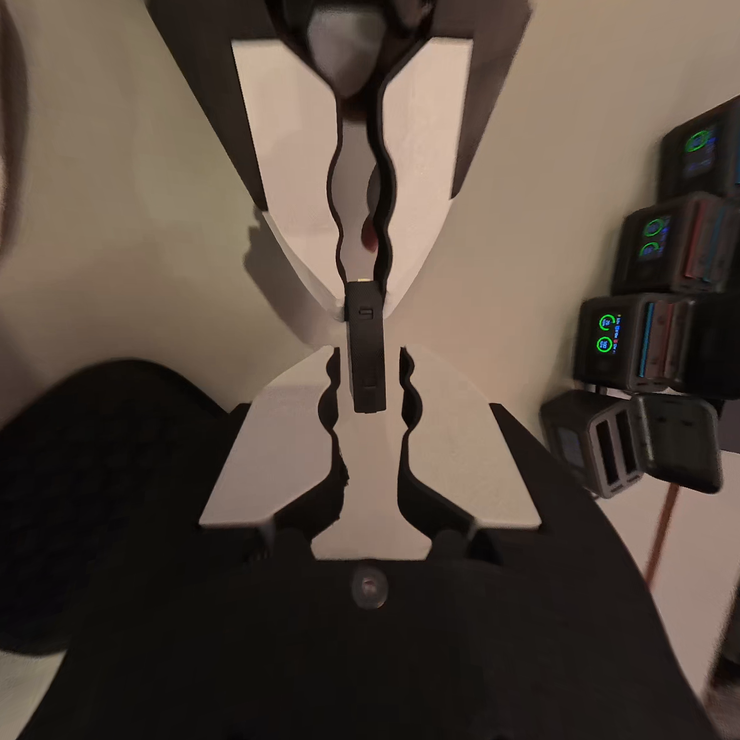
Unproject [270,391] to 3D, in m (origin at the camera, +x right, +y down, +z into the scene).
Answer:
(-0.032, 0.007, 0.099)

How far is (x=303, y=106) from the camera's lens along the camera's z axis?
0.298 feet

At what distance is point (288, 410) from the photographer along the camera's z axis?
0.091m

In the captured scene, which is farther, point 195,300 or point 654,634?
point 195,300

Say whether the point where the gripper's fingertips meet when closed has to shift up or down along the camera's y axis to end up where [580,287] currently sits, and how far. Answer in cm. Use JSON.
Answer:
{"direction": "up", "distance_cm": 6.3}

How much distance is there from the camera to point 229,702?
3.9 centimetres

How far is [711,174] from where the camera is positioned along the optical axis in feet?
0.795

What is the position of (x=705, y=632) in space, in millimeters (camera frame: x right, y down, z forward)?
(431, 338, 400)

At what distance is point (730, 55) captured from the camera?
27.8 centimetres

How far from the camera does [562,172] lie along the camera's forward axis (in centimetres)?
25.2

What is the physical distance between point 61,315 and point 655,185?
0.465m

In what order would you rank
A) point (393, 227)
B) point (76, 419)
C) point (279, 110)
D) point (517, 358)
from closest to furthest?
point (279, 110), point (393, 227), point (76, 419), point (517, 358)

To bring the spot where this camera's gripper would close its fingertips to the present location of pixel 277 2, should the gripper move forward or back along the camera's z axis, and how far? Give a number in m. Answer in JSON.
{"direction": "back", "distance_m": 0.060}

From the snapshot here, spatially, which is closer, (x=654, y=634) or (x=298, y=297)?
(x=654, y=634)

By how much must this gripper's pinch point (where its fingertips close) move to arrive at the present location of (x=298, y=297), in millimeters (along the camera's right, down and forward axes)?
(-50, -41, 70)

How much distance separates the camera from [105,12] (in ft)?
0.552

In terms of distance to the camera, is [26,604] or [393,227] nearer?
[393,227]

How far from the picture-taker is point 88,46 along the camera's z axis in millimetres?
169

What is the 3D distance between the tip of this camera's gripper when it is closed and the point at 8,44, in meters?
0.246

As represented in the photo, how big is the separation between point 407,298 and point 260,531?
0.652ft

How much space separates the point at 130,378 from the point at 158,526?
0.158m

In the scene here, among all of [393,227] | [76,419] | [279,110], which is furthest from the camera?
[76,419]

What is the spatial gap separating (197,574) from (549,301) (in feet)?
0.970

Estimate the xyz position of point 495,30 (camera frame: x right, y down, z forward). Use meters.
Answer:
(0.036, -0.096, 0.088)

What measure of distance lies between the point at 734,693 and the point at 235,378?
3249mm

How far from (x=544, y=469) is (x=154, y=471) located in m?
0.211

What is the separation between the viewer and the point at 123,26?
0.171m
